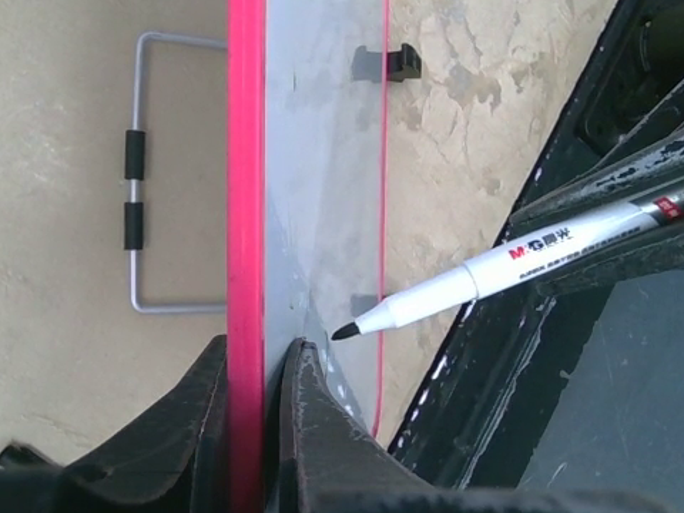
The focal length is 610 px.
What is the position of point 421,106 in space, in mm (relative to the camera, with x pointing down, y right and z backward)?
(-100, 51, -411)

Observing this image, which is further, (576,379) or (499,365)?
(576,379)

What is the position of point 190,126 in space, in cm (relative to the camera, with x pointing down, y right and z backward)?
(-7.3, -8.6, -33.7)

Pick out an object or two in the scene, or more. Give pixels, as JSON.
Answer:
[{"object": "whiteboard", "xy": [322, 118]}]

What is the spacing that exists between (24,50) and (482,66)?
11.50 inches

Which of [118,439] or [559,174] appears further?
[559,174]

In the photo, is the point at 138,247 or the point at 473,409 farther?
the point at 473,409

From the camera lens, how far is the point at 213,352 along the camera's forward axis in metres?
0.13

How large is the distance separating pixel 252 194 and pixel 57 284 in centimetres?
24.4

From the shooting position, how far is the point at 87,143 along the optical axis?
313 millimetres

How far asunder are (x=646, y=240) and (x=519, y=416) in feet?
1.14

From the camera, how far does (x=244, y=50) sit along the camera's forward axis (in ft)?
0.35

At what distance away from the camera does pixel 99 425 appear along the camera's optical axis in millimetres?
327

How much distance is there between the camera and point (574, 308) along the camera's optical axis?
1.574 feet

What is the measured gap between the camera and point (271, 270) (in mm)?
116

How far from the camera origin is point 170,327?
341 millimetres

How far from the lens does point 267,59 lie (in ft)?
0.36

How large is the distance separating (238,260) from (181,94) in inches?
9.91
